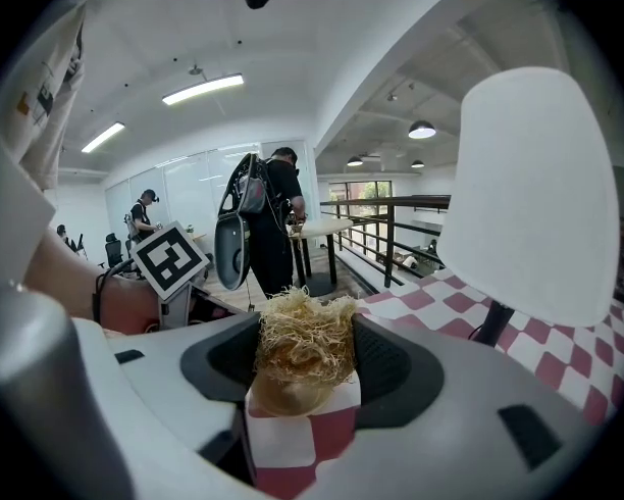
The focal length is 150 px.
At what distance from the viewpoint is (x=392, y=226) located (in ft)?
4.25

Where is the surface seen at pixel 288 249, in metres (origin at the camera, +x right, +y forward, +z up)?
(-0.158, 1.006, 0.003)

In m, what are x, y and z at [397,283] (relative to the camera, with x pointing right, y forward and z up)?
(0.797, 1.336, -0.318)

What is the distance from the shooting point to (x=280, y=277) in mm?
1041

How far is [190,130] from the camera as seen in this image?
85.89 inches

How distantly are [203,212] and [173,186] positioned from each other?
949 millimetres

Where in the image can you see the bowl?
(284, 399)

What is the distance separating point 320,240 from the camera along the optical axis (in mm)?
3424

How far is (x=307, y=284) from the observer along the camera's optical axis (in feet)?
6.31

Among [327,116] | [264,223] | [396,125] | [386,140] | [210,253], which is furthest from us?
[386,140]

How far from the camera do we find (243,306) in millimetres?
1697

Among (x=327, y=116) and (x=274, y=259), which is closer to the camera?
(x=274, y=259)

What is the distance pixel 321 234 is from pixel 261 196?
591 mm

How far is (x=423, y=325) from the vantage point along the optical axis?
0.27 metres

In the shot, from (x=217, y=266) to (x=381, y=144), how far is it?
674.5 cm

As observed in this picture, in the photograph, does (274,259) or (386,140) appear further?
(386,140)

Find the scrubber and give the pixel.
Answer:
(302,339)

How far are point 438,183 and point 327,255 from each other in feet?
20.68

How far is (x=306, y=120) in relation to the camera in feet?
8.58
